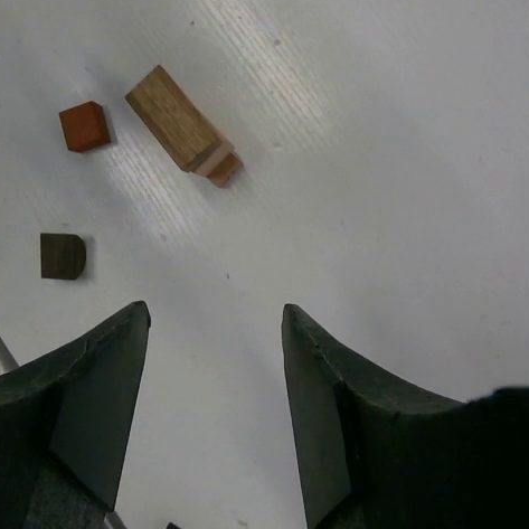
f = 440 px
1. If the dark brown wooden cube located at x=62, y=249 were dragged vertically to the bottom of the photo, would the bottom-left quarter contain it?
yes
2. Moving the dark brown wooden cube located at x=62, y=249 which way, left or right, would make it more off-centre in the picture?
left
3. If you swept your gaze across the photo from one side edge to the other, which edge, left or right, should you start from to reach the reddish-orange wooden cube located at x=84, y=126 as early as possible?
left
